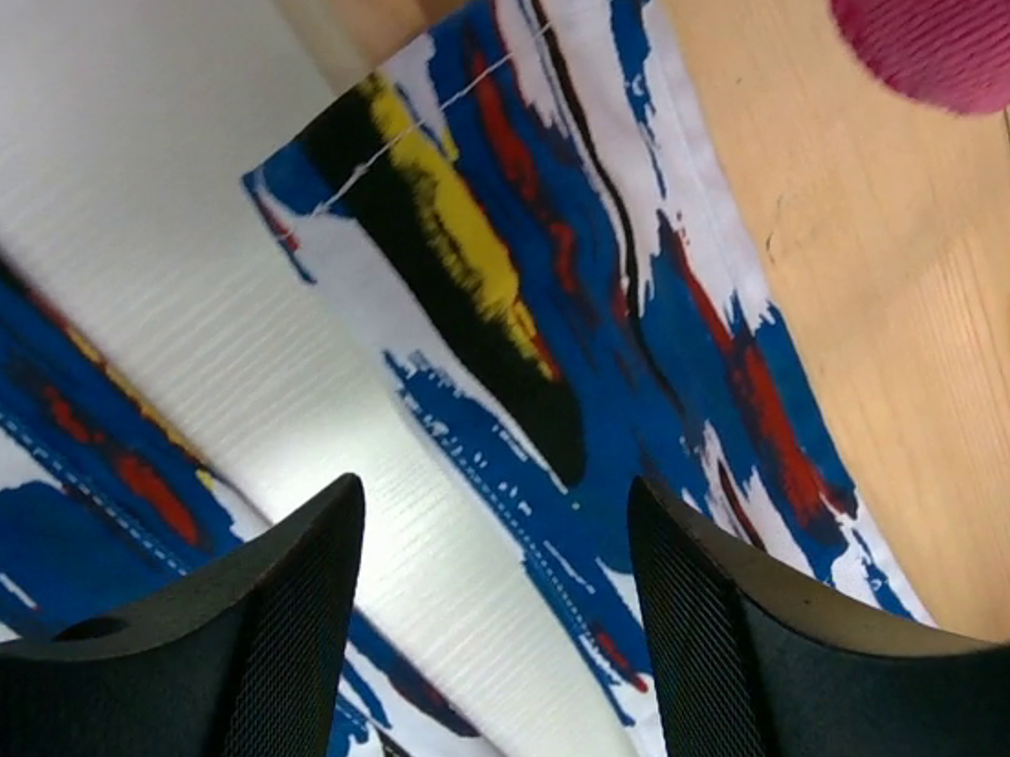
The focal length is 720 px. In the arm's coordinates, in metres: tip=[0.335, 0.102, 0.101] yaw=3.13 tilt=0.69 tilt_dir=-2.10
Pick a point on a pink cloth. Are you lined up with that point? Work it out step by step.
Pink cloth: pixel (961, 37)
Spot straight below the gripper: (432, 435)
Offset right in the picture ≈ 0.034 m
Offset up in the picture ≈ 0.078 m
Picture right, in the arm's axes = (cos(yaw), sin(yaw)) = (cos(3.13), sin(3.13)) = (-1.000, 0.012)
Picture up, in the arm's axes = (-sin(yaw), cos(yaw)) = (-0.012, -1.000)
Move = offset right · picture right + offset up · picture up = 0.034 · (-1.000, 0.012) + 0.078 · (-0.012, -1.000) = (-0.035, -0.078) m
Goal = tip + move = (0.335, 0.102) + (-0.035, -0.078) = (0.300, 0.024) m
Distance to move = √((-0.035)² + (-0.078)²) = 0.085 m
Lined up (within 0.02 m)? 0.085 ≥ 0.02, so no
